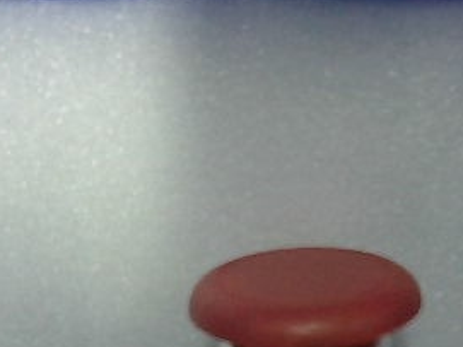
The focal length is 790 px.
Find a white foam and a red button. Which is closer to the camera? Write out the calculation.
White foam: pixel (36, 166), depth: about 14.9 cm
Red button: pixel (291, 306), depth: about 12.1 cm
Compare the depths: 12.1 < 14.9
Closer to the camera: red button
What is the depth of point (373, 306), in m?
0.122
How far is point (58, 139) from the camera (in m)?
0.149
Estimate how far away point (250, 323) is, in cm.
12.2
